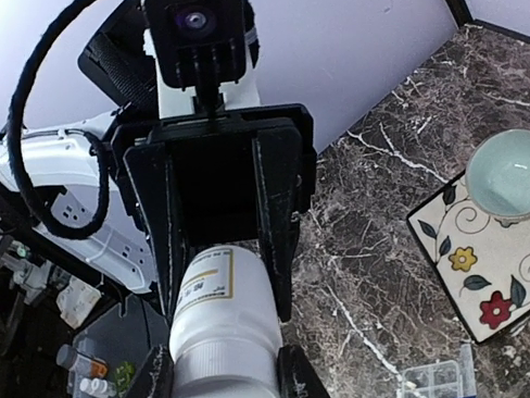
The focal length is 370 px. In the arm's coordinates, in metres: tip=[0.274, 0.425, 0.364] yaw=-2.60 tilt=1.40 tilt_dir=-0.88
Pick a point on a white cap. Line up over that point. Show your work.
White cap: at (226, 384)
Spot straight below the gripper: (225, 363)
Offset right in the picture ≈ 0.009 m
Offset up in the picture ≈ -0.011 m
Picture right, in the arm's axes = (cos(yaw), sin(yaw)) = (cos(-2.60), sin(-2.60)) = (-0.857, -0.516)
Picture up, in the arm's axes = (-sin(yaw), cos(yaw)) = (0.516, -0.857)
Move = offset right * picture right + offset up * picture up = 0.009 * (-0.857, -0.516) + (-0.011) * (0.516, -0.857) = (-0.013, 0.005) m
Goal = tip + move = (0.274, 0.425) + (-0.013, 0.005) = (0.261, 0.430) m
Distance to move = sqrt((-0.013)^2 + 0.005^2) = 0.014 m
Already lined up (within 0.02 m)? 0.014 < 0.02, so yes
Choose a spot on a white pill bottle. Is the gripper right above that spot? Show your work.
White pill bottle: at (226, 340)
Spot straight below the gripper: (225, 363)
Offset right in the picture ≈ 0.009 m
Offset up in the picture ≈ 0.002 m
Picture right, in the arm's axes = (cos(yaw), sin(yaw)) = (cos(-2.60), sin(-2.60)) = (-0.857, -0.516)
Picture up, in the arm's axes = (-sin(yaw), cos(yaw)) = (0.516, -0.857)
Move = offset right * picture right + offset up * picture up = 0.009 * (-0.857, -0.516) + 0.002 * (0.516, -0.857) = (-0.007, -0.006) m
Goal = tip + move = (0.274, 0.425) + (-0.007, -0.006) = (0.267, 0.419) m
Distance to move = sqrt((-0.007)^2 + (-0.006)^2) = 0.009 m
Lined up (within 0.02 m)? 0.009 < 0.02, so yes
